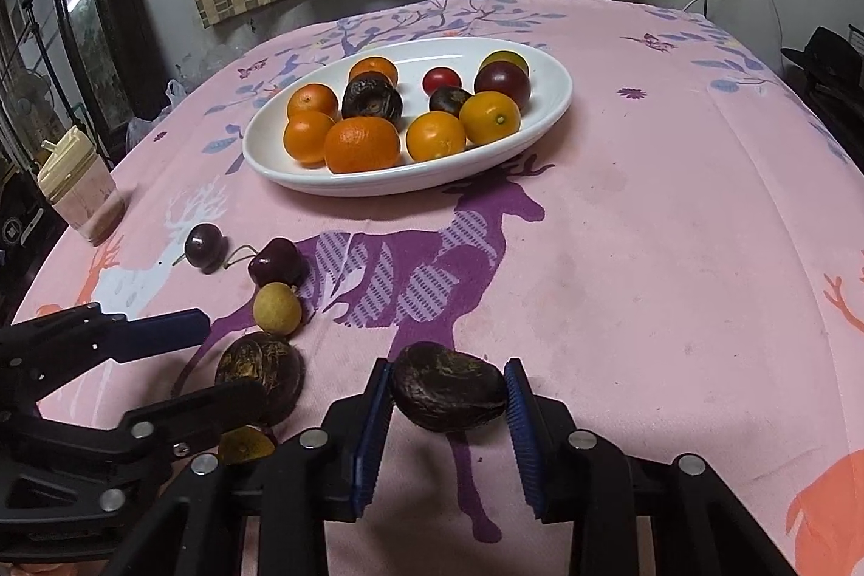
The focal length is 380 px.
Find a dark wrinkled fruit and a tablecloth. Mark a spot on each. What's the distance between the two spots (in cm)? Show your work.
Dark wrinkled fruit: at (448, 394), depth ≈ 10.1 cm
Tablecloth: at (659, 238), depth ≈ 16.6 cm
Offset in the image plane ≈ 11.8 cm
Depth offset = 16.6 - 10.1 = 6.5 cm
Total distance = √(offset in the image plane² + depth offset²) = √(11.8² + 6.5²) = 13.5 cm
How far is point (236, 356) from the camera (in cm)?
13.9
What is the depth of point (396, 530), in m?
0.11
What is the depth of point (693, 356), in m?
0.13
